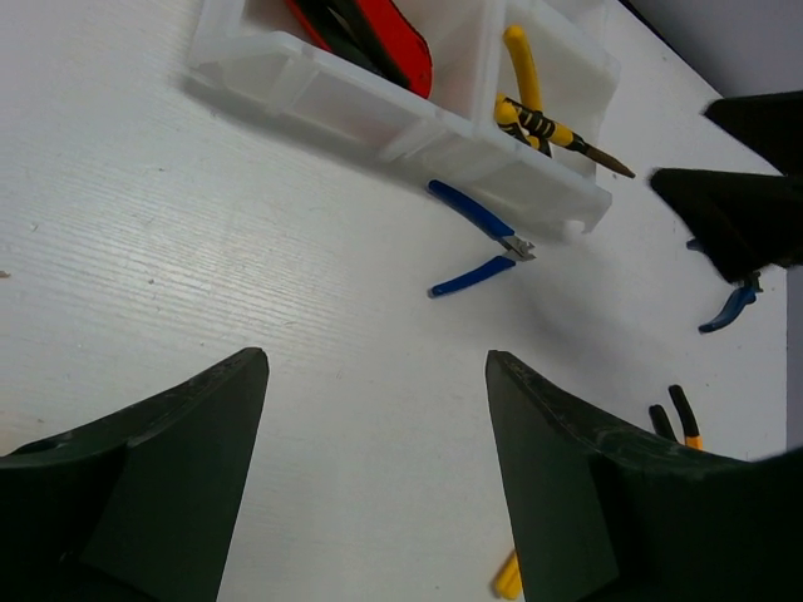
Suppose a robot must pull the yellow-handled screwdriver at (x=533, y=122), not push it, so it ends up further off-centre in the image. Which side of the yellow-handled screwdriver at (x=533, y=122) should the gripper hold, right or left?
(a) left (b) right

b

Which side of the blue pliers at (x=517, y=247) do I put my fingers on to slide it closer to the gripper, left or right, in the camera view?
(a) right (b) left

a

